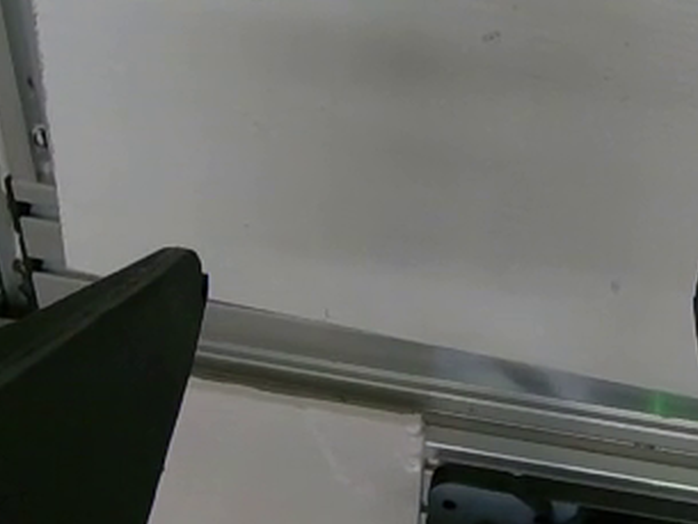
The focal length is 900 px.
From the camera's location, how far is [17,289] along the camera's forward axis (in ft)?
1.433

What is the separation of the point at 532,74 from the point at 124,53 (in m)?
0.140

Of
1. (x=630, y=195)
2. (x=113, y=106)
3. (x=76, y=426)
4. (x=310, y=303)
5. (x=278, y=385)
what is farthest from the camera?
(x=278, y=385)

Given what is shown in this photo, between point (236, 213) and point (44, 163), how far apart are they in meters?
0.091

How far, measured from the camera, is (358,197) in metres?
0.325

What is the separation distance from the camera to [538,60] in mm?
275

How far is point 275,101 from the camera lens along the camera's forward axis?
12.23 inches

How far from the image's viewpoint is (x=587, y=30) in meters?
0.265

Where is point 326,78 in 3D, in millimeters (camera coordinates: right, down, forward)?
(-7, -61, 300)

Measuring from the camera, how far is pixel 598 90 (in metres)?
0.276

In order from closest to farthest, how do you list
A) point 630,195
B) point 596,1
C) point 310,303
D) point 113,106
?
point 596,1 < point 630,195 < point 113,106 < point 310,303

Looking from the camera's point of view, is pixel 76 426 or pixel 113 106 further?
pixel 113 106

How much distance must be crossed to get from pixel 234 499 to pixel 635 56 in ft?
0.947

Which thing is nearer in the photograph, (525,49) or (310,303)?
(525,49)

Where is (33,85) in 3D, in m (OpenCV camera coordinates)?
(-0.122, -0.069, 0.364)

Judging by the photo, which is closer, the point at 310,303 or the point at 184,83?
the point at 184,83

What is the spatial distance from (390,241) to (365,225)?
0.011m

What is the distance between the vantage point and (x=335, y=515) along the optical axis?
0.436 meters

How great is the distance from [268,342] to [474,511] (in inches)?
4.65

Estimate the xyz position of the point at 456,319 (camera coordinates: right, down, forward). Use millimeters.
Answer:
(42, 22, 348)

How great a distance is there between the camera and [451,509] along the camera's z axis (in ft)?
1.341

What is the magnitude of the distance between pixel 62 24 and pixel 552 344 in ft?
0.690

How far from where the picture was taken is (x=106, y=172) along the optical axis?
34.9 centimetres
